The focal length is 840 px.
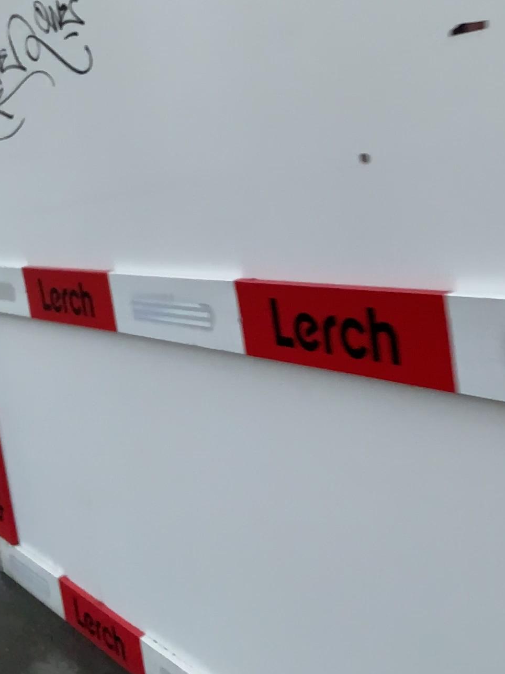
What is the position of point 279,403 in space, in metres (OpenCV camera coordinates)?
(0.05, 0.12, 1.59)

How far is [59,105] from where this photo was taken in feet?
6.55

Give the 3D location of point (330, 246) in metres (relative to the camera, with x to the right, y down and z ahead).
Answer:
(0.13, -0.15, 1.37)

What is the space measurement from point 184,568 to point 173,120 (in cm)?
107

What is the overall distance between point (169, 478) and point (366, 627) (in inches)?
25.1

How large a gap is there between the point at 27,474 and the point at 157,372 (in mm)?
1064

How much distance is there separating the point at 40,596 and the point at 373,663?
1.59 m

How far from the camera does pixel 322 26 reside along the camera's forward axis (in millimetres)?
1252

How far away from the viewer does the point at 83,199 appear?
2008 mm

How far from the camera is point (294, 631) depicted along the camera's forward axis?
1740mm

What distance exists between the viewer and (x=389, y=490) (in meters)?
1.41

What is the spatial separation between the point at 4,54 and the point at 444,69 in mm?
1467

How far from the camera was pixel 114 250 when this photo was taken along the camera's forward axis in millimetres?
1948

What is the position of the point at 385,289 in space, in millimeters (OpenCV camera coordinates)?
(202, -72, 1276)

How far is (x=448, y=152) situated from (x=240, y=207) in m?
0.49

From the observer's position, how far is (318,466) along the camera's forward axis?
60.8 inches

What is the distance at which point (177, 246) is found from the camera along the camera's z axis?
174 centimetres

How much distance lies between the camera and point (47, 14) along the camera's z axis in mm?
1933
